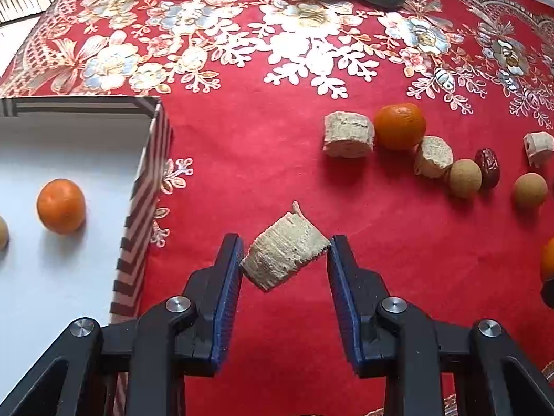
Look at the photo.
Input: Imagine walking toward the camera from a point far beyond both objects along its line of sight. Which would you reach second, the small tan round fruit at pixel (464, 174) or the beige chunk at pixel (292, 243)?
Output: the beige chunk
Input: Suppose the frame were flipped horizontally; would the small tan round fruit at pixel (464, 174) then be rightward of the beige chunk?
Output: no
Input: After turning this image a quarter turn clockwise, is the beige chunk above or below the small tan round fruit at pixel (464, 174)?
Output: above
Input: If a grayscale depth render shows close things white and distant things black, which would be whiter, the beige chunk or the small tan round fruit at pixel (464, 174)?
Output: the beige chunk
Input: If the photo is trimmed a little at a time from the bottom, which of the beige chunk or the small tan round fruit at pixel (464, 174) gets cut off first?
Output: the beige chunk
